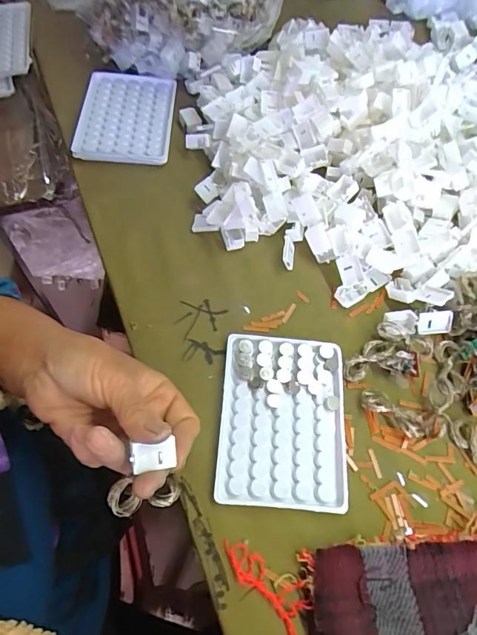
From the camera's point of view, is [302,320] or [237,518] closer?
[237,518]

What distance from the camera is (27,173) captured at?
47.8 centimetres

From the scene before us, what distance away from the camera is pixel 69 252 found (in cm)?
110.5

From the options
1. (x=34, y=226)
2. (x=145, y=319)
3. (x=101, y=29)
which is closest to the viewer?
(x=145, y=319)

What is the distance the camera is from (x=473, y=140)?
422 millimetres

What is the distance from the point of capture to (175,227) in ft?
1.34

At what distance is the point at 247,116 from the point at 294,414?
29.4cm

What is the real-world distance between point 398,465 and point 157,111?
42.0cm

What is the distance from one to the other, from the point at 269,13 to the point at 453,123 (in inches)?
8.69

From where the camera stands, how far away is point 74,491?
395 mm

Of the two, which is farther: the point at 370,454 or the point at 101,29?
the point at 101,29

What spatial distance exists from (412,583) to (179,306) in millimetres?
260

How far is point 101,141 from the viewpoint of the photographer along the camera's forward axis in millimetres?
441

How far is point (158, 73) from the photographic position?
48.6 cm

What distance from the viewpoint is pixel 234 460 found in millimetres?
315

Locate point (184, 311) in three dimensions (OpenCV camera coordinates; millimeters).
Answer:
(-46, -5, 371)

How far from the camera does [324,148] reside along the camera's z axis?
0.42m

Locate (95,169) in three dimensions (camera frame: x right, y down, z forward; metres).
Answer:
(-0.143, -0.147, 0.432)

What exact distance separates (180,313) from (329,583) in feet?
0.73

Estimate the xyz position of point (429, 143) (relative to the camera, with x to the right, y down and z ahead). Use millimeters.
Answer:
(185, -168, 419)

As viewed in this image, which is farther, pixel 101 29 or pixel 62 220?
pixel 62 220

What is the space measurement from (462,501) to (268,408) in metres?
0.15

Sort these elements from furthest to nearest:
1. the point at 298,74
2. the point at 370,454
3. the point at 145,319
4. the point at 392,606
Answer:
the point at 298,74
the point at 145,319
the point at 370,454
the point at 392,606
